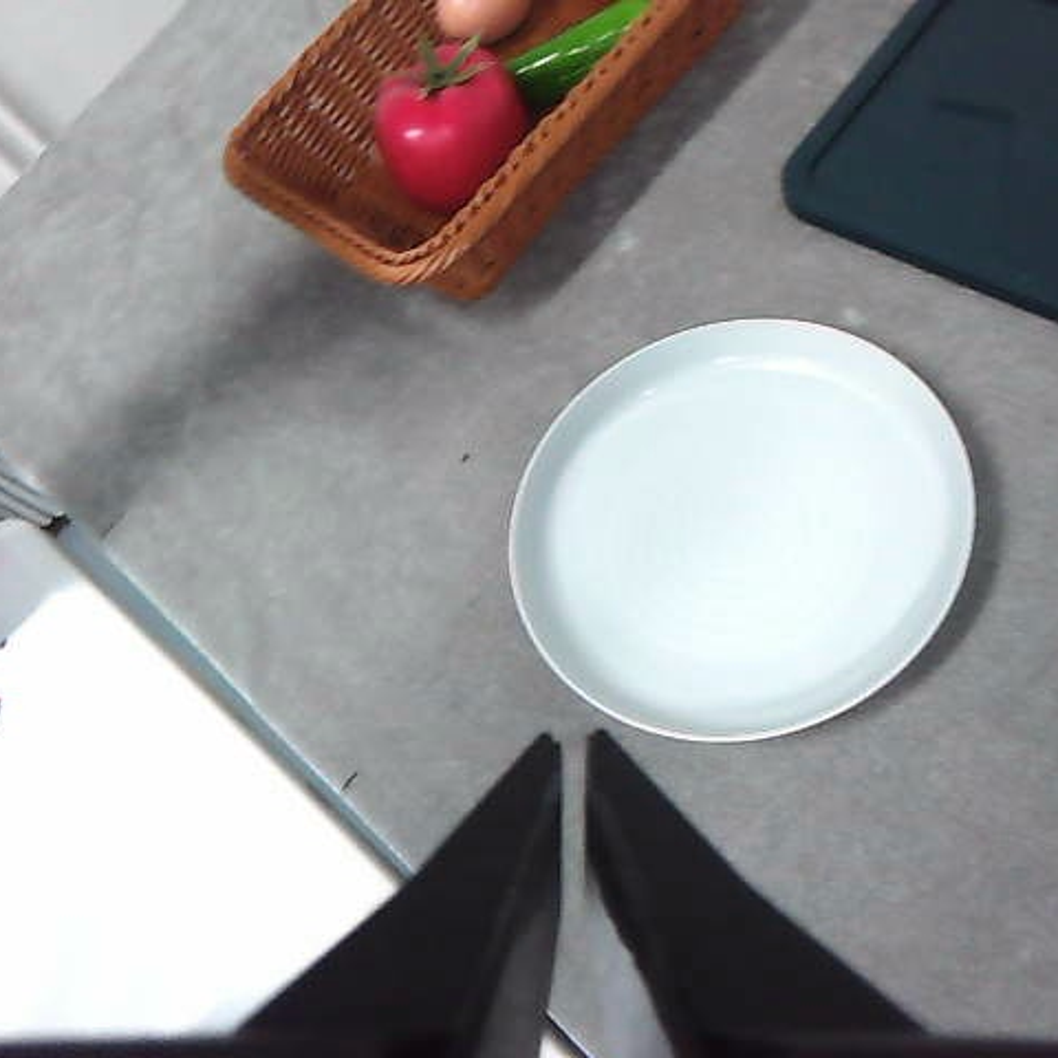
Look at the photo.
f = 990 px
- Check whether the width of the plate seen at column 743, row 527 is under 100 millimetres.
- nope
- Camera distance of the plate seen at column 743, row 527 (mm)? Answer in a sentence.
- It's roughly 406 millimetres from the lens.
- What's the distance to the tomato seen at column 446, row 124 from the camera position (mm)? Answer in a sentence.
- The tomato seen at column 446, row 124 sits about 464 millimetres away.
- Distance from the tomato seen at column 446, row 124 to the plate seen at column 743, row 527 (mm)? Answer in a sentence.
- They're about 235 millimetres apart.
